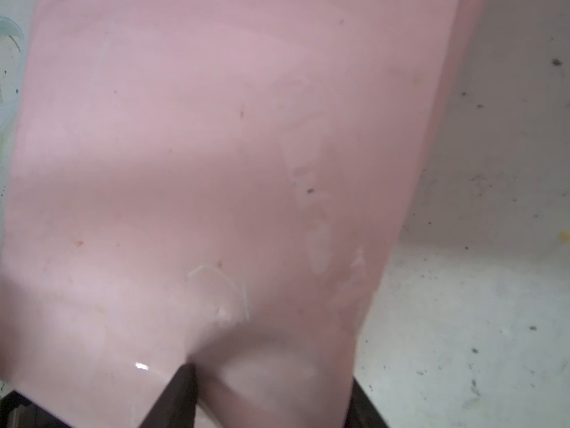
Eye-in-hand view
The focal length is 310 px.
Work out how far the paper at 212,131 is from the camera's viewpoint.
approx. 3.1 inches

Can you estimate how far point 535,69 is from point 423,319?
approx. 4.1 inches

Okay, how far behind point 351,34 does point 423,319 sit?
approx. 3.2 inches

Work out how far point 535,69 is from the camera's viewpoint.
approx. 4.9 inches

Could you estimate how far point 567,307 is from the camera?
approx. 5.1 inches

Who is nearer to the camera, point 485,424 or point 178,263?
point 178,263

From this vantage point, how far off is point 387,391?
approx. 6.0 inches

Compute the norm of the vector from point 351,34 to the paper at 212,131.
approx. 1.6 inches

